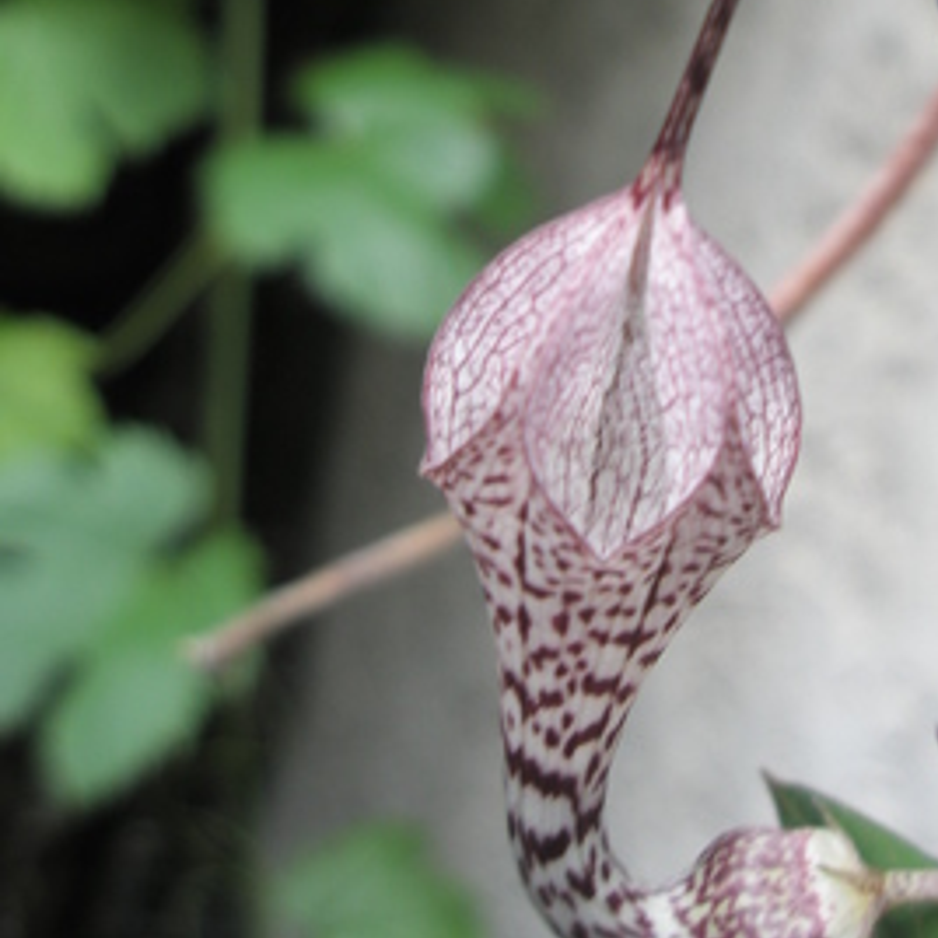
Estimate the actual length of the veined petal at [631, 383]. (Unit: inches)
0.5 in.
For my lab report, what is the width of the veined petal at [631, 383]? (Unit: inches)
0.3 in.
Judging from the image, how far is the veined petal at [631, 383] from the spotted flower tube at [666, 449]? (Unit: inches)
0.1 in.
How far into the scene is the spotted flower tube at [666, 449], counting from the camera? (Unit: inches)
3.7 in.
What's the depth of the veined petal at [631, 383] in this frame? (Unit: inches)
3.7 in.
